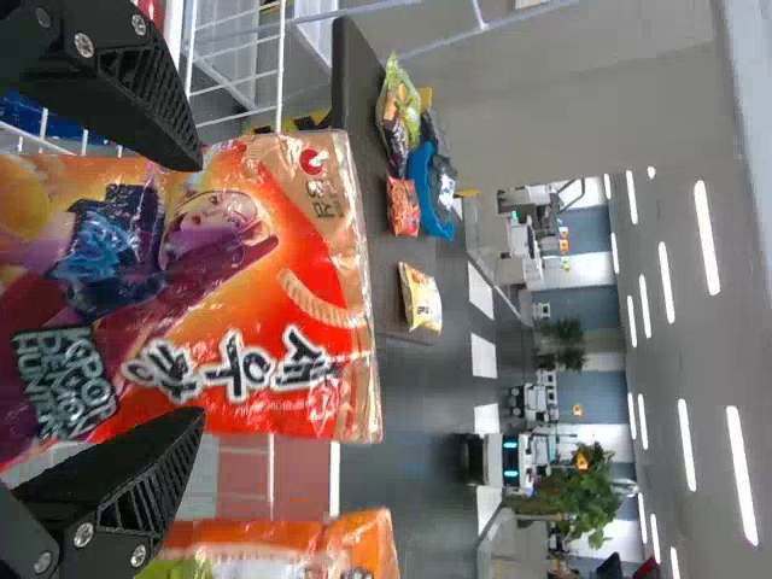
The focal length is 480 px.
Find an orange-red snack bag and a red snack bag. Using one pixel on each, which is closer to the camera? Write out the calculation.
Orange-red snack bag: pixel (352, 548), depth ≈ 25.2 cm
Red snack bag: pixel (403, 199), depth ≈ 129.9 cm
Compare the depths: 25.2 < 129.9
Closer: orange-red snack bag
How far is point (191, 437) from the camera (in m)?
0.145
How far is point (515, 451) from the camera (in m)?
4.488
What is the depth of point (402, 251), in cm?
135.4
